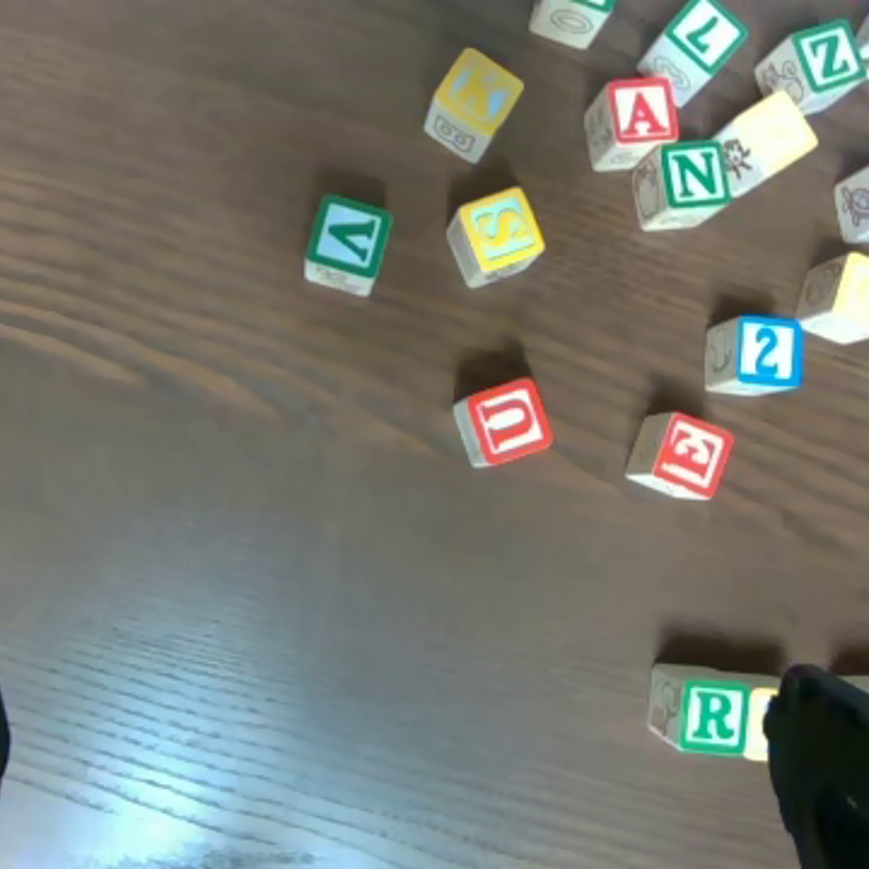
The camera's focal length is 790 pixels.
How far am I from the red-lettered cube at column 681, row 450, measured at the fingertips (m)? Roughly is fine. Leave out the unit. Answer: 0.27
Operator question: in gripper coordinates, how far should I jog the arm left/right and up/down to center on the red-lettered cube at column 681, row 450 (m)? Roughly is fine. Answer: 0.13 right, 0.08 down
